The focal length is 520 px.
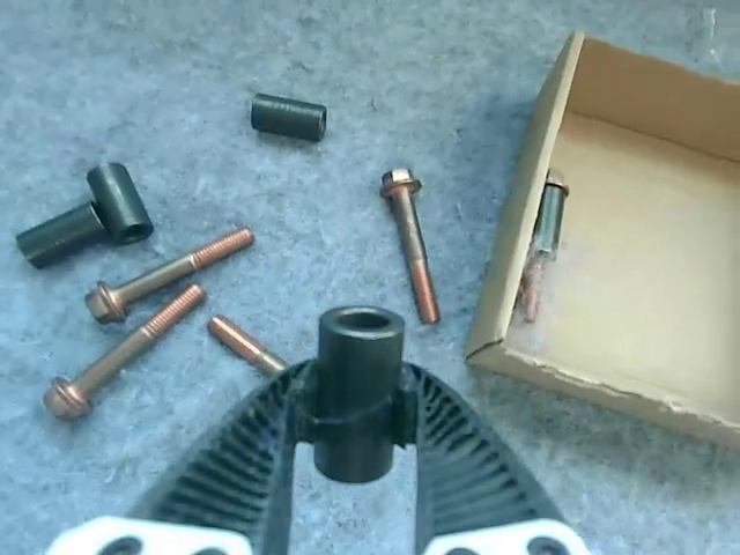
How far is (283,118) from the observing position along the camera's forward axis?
25.3 centimetres

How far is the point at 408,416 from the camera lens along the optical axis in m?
0.115

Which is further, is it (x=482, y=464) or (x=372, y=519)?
(x=372, y=519)

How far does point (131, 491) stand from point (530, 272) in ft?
0.627

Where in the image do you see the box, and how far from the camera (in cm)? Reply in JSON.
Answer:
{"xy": [659, 272], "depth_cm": 25.8}

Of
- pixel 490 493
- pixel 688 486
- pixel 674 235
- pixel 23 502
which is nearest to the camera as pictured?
pixel 490 493

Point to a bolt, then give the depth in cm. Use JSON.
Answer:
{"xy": [533, 285], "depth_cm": 23.6}

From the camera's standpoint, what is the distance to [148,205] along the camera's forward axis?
249mm

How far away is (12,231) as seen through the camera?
0.785 feet

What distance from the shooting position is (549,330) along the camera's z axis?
0.243m

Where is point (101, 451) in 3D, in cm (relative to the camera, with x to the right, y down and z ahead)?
(-11.6, 7.1, 21.5)

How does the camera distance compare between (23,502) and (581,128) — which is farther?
(581,128)

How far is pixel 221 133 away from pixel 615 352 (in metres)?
0.219

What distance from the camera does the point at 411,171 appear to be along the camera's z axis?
0.871 ft

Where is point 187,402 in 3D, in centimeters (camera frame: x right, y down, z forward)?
(-8.3, 5.3, 22.3)

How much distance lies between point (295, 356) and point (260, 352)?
1.6 centimetres

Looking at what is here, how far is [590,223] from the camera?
0.861ft

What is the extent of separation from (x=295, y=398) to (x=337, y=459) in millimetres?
18

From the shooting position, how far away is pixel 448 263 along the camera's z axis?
0.253 m
